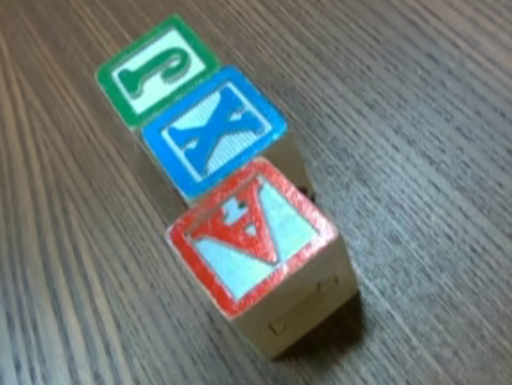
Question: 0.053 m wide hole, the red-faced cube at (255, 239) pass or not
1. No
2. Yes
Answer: 2. Yes

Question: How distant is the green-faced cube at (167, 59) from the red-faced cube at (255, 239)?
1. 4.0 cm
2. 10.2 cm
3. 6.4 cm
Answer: 3. 6.4 cm

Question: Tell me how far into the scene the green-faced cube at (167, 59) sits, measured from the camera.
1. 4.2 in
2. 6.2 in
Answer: 2. 6.2 in

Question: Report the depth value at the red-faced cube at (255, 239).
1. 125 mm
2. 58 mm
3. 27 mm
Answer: 1. 125 mm

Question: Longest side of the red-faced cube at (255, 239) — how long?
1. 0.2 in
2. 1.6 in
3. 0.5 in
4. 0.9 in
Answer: 2. 1.6 in

